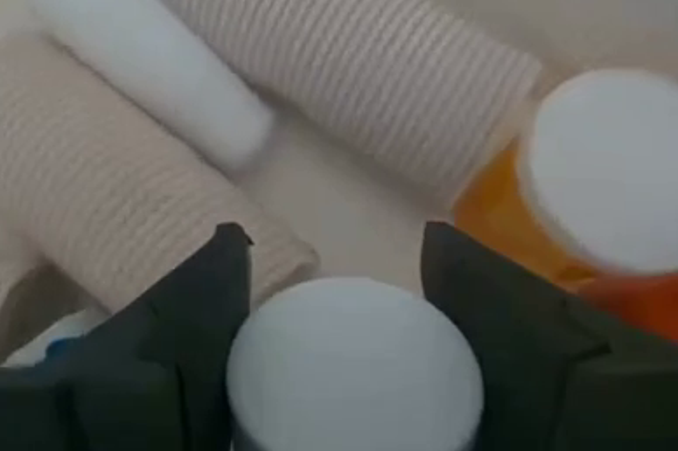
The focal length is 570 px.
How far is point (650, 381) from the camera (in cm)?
4.9
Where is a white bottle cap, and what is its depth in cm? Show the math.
Location: (359, 373)
Opposite edges: (228, 378), (481, 378)
Size in pixels = 481 − 228 = 253 px
True size ≈ 3.2 cm
Distance = focal length × true size / size in pixels = 570 × 3.2 / 253 = 7.2 cm
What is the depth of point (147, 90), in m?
0.159
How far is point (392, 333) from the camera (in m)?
0.076
